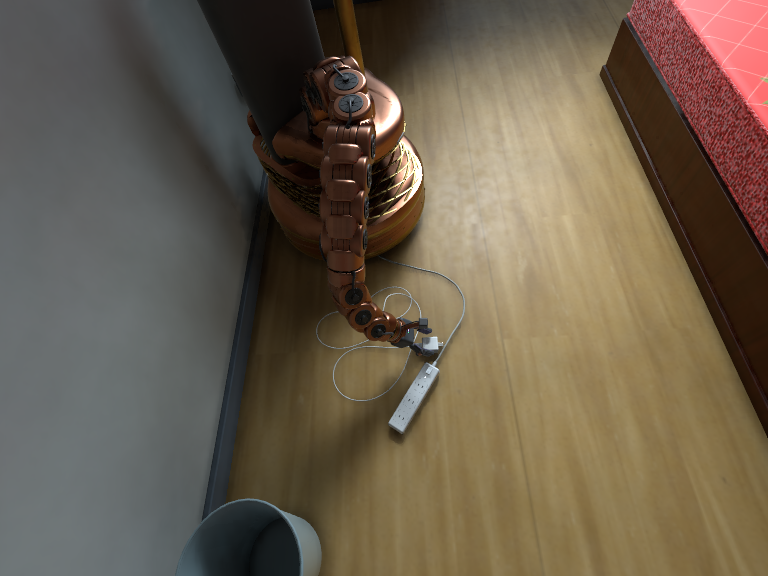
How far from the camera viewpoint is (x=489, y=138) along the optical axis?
1622 mm

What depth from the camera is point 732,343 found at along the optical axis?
1087 mm

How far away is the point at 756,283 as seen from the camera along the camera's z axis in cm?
100.3

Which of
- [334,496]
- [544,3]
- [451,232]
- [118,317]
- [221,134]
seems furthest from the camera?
[544,3]

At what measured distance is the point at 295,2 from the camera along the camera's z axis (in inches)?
40.83

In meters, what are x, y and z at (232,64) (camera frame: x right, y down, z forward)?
(-0.406, -0.598, 1.062)

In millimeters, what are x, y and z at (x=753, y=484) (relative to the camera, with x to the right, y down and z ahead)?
(891, 474, 956)

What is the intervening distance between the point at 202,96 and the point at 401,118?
1.926 ft

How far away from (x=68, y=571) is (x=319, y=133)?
1.068 metres

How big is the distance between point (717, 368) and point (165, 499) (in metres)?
1.437

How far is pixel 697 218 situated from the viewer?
1197 mm

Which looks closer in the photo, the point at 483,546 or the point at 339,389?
the point at 483,546

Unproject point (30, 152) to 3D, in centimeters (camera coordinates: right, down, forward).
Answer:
(-55.8, -21.4, 62.6)

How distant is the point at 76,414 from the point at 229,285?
1.996 feet

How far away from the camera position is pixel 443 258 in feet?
4.501

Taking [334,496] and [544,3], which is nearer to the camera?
[334,496]

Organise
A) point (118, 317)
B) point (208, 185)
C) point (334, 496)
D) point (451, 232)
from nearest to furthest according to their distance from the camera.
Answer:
point (118, 317) → point (334, 496) → point (208, 185) → point (451, 232)

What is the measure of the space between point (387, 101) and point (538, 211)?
0.652 meters

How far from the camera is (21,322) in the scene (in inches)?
23.30

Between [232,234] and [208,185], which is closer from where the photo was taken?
[208,185]

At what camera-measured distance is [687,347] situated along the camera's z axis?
1.128 metres

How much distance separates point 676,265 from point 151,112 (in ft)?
5.056

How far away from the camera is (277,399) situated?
47.38 inches
